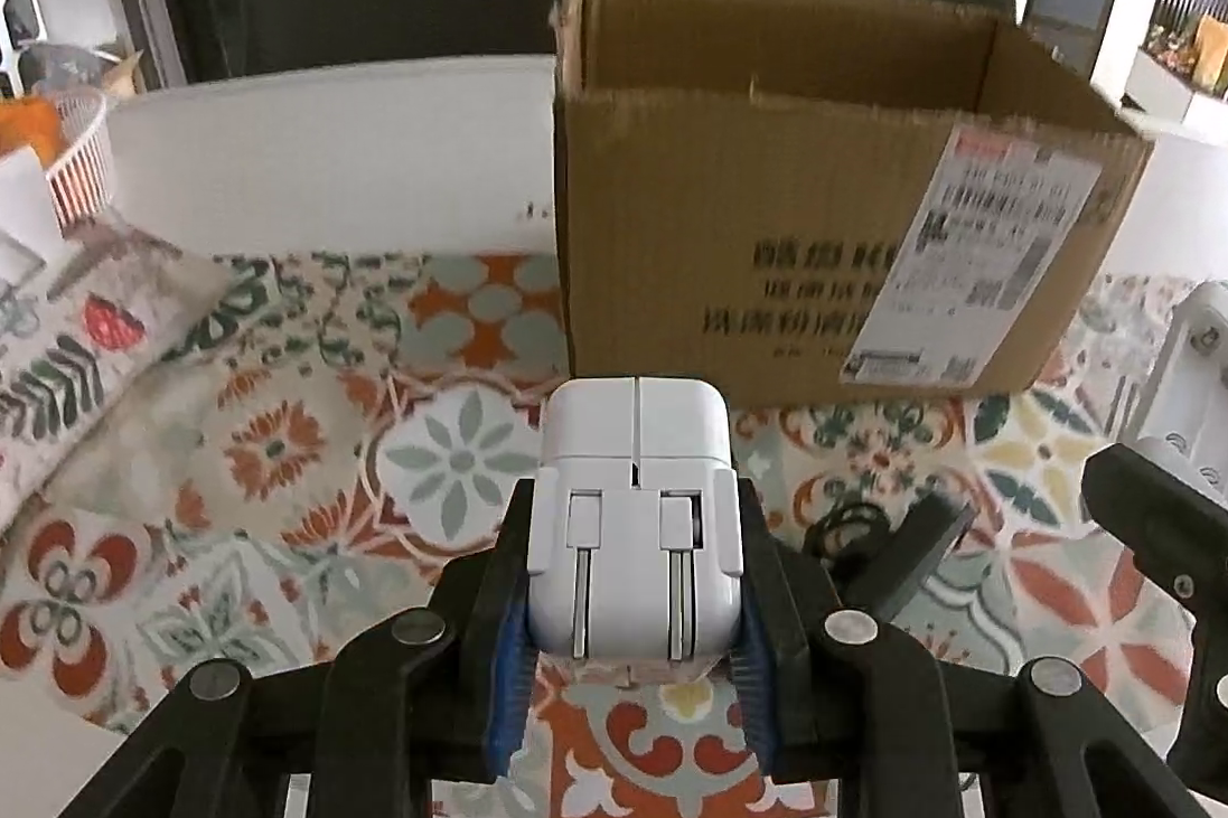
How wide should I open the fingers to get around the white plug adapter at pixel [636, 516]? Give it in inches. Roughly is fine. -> 1 inch
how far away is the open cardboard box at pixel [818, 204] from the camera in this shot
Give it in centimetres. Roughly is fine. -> 23 centimetres
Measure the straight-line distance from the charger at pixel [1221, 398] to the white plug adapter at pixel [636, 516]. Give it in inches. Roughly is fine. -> 6 inches
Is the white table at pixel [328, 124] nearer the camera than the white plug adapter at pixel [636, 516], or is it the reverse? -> the white plug adapter
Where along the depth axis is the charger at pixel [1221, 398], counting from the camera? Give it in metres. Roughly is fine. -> 0.13 metres
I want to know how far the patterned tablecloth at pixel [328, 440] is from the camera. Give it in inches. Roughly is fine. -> 12 inches
